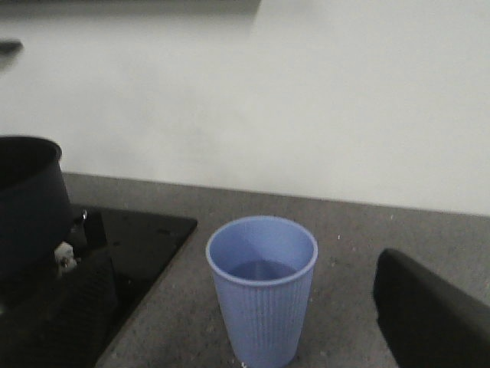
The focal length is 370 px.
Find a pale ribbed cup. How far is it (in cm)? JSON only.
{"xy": [264, 310], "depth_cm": 25.5}
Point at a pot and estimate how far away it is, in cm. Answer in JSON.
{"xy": [36, 218], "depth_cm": 32.3}
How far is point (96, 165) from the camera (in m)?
0.641
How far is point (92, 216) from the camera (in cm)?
41.2
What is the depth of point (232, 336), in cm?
29.7
